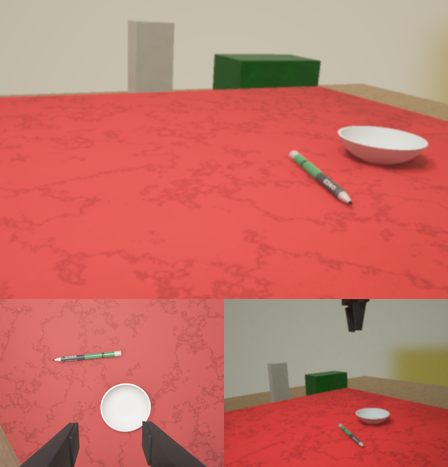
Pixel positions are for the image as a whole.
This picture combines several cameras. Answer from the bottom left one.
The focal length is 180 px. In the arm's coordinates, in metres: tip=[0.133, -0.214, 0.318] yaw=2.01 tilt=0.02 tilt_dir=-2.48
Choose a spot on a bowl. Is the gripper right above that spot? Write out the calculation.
Bowl: at (125, 407)
Where the gripper would land: (110, 375)
Gap right in the image ≈ 0.033 m
Gap up in the image ≈ -0.072 m
Image right, in the arm's axes = (cos(yaw), sin(yaw)) = (cos(2.01), sin(2.01)) = (-0.425, 0.905)
Image up, in the arm's axes = (-sin(yaw), cos(yaw)) = (-0.905, -0.425)
Move = gap right × image right + gap up × image up = 0.033 × (-0.425, 0.905) + (-0.072) × (-0.905, -0.425) = (0.051, 0.060) m
Target = tip + move = (0.133, -0.214) + (0.051, 0.060) = (0.184, -0.154) m
Length of the move = √(0.051² + 0.060²) = 0.079 m
Lined up (within 0.02 m)? 0.079 ≥ 0.02, so no
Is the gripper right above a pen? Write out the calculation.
Pen: at (89, 356)
Where the gripper would land: (110, 375)
Gap right in the image ≈ -0.043 m
Gap up in the image ≈ 0.039 m
Image right, in the arm's axes = (cos(yaw), sin(yaw)) = (cos(2.01), sin(2.01)) = (-0.425, 0.905)
Image up, in the arm's axes = (-sin(yaw), cos(yaw)) = (-0.905, -0.425)
Move = gap right × image right + gap up × image up = -0.043 × (-0.425, 0.905) + 0.039 × (-0.905, -0.425) = (-0.017, -0.055) m
Target = tip + move = (0.133, -0.214) + (-0.017, -0.055) = (0.116, -0.269) m
Length of the move = √((-0.017)² + (-0.055)²) = 0.058 m
Lined up (within 0.02 m)? 0.058 ≥ 0.02, so no
